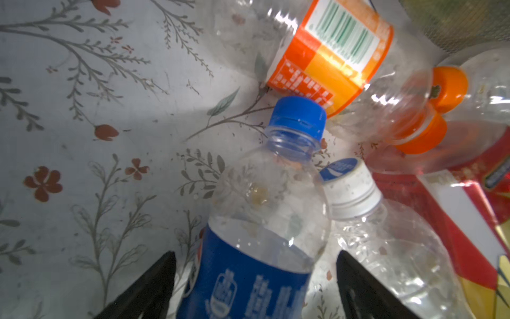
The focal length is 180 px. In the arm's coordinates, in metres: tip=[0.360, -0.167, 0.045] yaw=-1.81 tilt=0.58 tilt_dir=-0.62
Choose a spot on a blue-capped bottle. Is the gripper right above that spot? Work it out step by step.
Blue-capped bottle: pixel (247, 264)
Where the gripper would land: (253, 263)
Error right in the image ≈ -0.009 m
Error up in the image ≈ 0.011 m
Image right, in the arm's axes = (cos(yaw), sin(yaw)) = (cos(-1.81), sin(-1.81)) = (-0.237, -0.972)
Image up, in the arm's axes = (-sin(yaw), cos(yaw)) = (0.972, -0.237)
Move = error right × image right + error up × image up = -0.009 × (-0.237, -0.972) + 0.011 × (0.972, -0.237) = (0.013, 0.006) m
Target = tip + move = (0.360, -0.167) + (0.013, 0.006) = (0.373, -0.161) m
Length of the move = √(0.013² + 0.006²) = 0.014 m
Lined up (within 0.02 m)? 0.014 < 0.02, so yes
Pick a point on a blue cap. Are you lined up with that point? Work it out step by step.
Blue cap: pixel (298, 114)
Where the gripper would land: (253, 263)
Error right in the image ≈ 0.021 m
Error up in the image ≈ 0.072 m
Image right, in the arm's axes = (cos(yaw), sin(yaw)) = (cos(-1.81), sin(-1.81)) = (-0.237, -0.972)
Image up, in the arm's axes = (-sin(yaw), cos(yaw)) = (0.972, -0.237)
Move = error right × image right + error up × image up = 0.021 × (-0.237, -0.972) + 0.072 × (0.972, -0.237) = (0.065, -0.037) m
Target = tip + move = (0.360, -0.167) + (0.065, -0.037) = (0.425, -0.204) m
Length of the move = √(0.065² + (-0.037)²) = 0.075 m
Lined up (within 0.02 m)? 0.075 ≥ 0.02, so no
